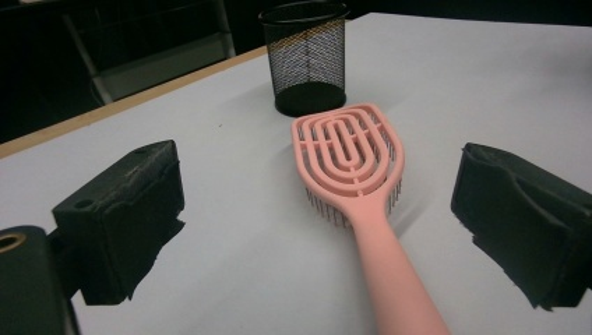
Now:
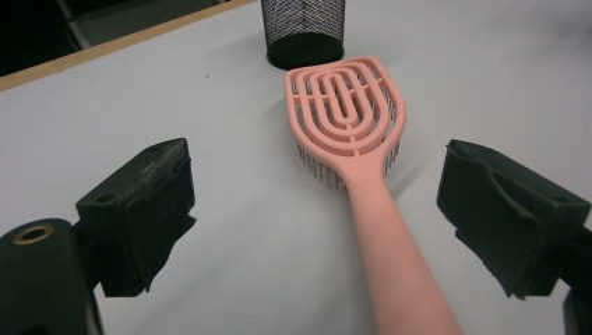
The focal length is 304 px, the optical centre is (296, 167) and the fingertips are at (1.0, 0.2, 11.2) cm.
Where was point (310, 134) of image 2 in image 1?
[316, 177]
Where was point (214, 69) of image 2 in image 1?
[226, 118]
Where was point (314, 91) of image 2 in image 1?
[319, 137]
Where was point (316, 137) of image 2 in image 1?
[322, 180]
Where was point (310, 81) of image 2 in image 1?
[315, 128]
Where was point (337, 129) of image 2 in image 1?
[341, 171]
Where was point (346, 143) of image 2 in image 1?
[351, 184]
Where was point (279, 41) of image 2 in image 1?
[286, 90]
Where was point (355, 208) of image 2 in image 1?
[361, 245]
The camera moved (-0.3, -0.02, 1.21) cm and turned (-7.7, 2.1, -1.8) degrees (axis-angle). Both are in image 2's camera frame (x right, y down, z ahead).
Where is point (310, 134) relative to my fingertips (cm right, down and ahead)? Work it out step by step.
Same point in image 1: (316, 177)
Lens distortion: small
With the camera's turn undone = (316, 177) rotated by (7.7, -2.1, 1.8) degrees = (305, 137)
Shift in x = 305 - 310 = -5 px, too small to triangulate
Depth ≈ 18.7 cm
Right of the camera = (x - centre x) × depth / focal length = (310 - 296) × 18.7 / 304 = 0.9 cm
Down from the camera = (y - centre y) × depth / focal length = (134 - 167) × 18.7 / 304 = -2.0 cm
Offset = (right, down, depth) - fingertips = (0.9, -2.0, 18.7) - (1.0, 0.2, 11.2) = (-0.1, -2.2, 7.5) cm
Is that point where the fingertips would close? no
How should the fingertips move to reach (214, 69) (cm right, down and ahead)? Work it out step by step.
Same point in image 1: (226, 118)
Lens distortion: small
With the camera's turn undone = (226, 118) rotated by (7.7, -2.1, 1.8) degrees = (214, 72)
Shift in y = 72 - 69 = 3 px, too small to triangulate
Depth ≈ 32.0 cm
Right of the camera = (x - centre x) × depth / focal length = (214 - 296) × 32.0 / 304 = -8.6 cm
Down from the camera = (y - centre y) × depth / focal length = (69 - 167) × 32.0 / 304 = -10.3 cm
Offset = (right, down, depth) - fingertips = (-8.6, -10.3, 32.0) - (1.0, 0.2, 11.2) = (-9.6, -10.5, 20.8) cm
Is that point where the fingertips would close? no
